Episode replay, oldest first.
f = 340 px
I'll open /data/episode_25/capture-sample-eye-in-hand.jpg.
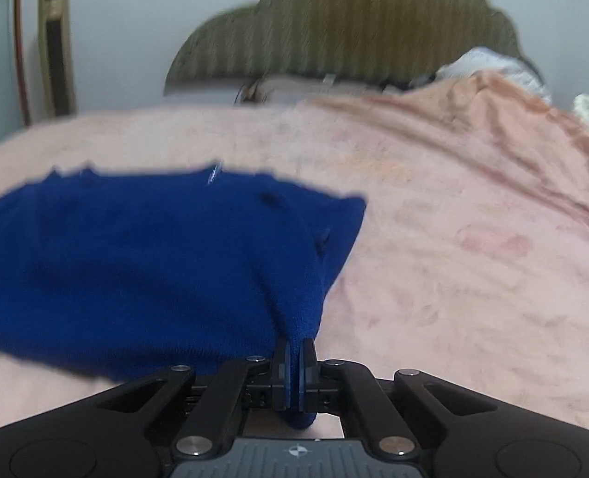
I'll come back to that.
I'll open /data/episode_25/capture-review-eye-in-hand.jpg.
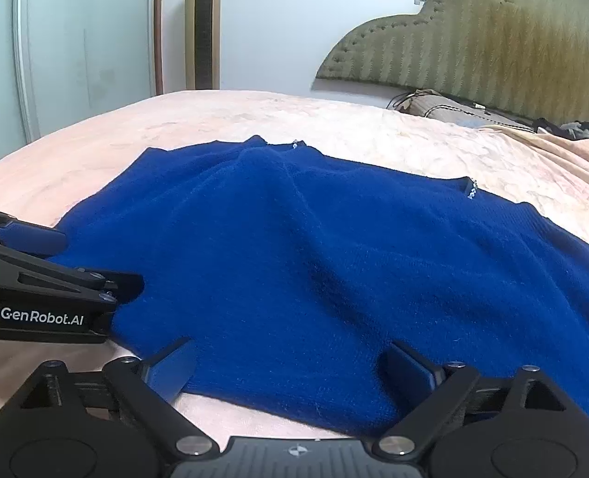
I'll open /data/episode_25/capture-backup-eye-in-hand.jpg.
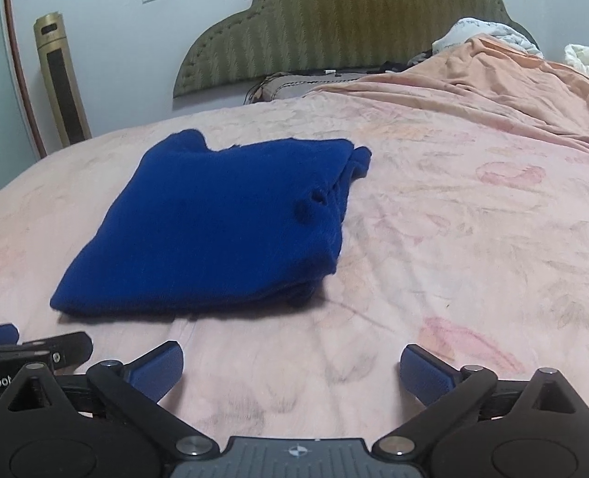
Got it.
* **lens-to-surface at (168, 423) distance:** 6.0 cm
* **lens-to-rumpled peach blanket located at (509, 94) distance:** 52.9 cm
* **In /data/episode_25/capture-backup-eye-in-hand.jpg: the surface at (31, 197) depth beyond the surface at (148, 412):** 41.2 cm
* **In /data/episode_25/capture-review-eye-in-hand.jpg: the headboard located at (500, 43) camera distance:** 110.2 cm
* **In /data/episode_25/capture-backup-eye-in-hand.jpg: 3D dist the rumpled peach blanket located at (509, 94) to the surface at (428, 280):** 56.2 cm
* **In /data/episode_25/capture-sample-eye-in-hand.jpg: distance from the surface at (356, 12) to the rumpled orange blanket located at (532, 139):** 112.1 cm
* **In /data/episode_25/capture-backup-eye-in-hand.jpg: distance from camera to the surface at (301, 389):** 14.9 cm
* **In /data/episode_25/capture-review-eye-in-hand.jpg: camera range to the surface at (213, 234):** 19.4 cm
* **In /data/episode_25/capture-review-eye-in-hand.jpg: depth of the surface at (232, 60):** 137.6 cm
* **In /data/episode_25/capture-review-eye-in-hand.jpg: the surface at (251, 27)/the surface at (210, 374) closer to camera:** the surface at (210, 374)
